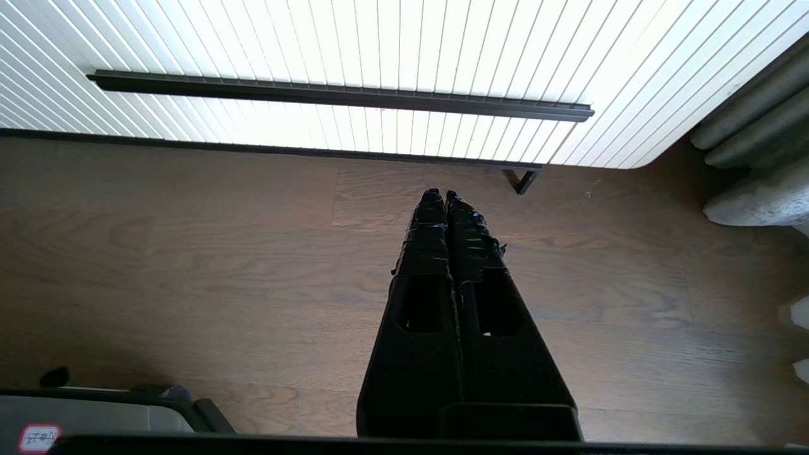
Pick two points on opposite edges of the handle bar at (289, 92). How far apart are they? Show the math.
True size ≈ 60.2 cm
Edges: (88, 79), (594, 113)
Size in the image = sqrt((594 - 88)^2 + (113 - 79)^2) = 507 px
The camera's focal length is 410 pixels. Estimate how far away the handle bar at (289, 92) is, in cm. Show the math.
Depth = focal length * true size / size in the image = 410 * 60.2 / 507 = 48.7 cm
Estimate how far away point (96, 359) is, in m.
0.636
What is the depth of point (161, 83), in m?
0.484
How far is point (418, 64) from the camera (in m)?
0.444
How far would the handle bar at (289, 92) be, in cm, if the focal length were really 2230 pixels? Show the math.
Depth = focal length * true size / size in the image = 2230 * 60.2 / 507 = 264.8 cm
